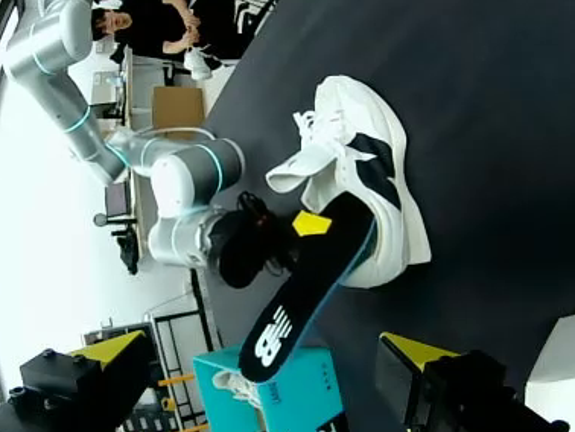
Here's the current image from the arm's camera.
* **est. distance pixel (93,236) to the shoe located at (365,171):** 328.5 cm
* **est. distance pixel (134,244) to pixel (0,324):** 175.5 cm
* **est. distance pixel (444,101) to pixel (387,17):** 15.4 cm
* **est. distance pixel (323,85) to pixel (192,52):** 139.5 cm
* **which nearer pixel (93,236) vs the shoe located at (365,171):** the shoe located at (365,171)
